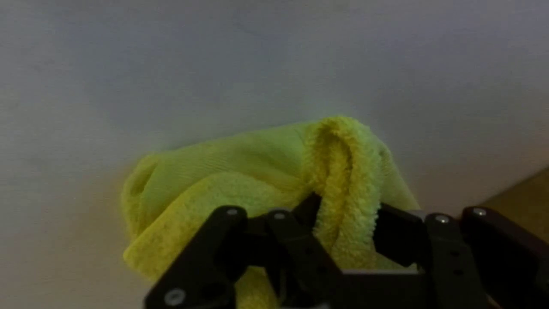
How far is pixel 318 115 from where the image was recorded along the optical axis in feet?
0.633

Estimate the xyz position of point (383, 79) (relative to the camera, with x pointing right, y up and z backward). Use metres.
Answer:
(0.062, 0.044, -0.180)

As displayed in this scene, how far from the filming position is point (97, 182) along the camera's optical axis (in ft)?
0.729

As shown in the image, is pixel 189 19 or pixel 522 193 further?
pixel 522 193

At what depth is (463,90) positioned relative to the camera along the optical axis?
18.4cm

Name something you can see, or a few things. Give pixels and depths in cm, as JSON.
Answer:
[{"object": "towel", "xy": [252, 157], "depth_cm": 17.9}]

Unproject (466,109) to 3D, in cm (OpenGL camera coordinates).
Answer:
(11.6, 2.8, -19.0)

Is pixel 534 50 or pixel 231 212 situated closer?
pixel 231 212

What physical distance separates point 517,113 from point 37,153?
0.306 metres

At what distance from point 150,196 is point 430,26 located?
0.175 metres

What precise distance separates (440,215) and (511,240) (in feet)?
0.078

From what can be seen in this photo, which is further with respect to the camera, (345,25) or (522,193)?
(522,193)

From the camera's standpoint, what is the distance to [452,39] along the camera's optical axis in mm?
168

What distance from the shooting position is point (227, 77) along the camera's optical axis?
0.590ft

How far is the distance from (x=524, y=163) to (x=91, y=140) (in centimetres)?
28.6

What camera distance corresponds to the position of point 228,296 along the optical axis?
8.7 cm

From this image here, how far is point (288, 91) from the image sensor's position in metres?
0.184

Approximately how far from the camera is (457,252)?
9.5cm
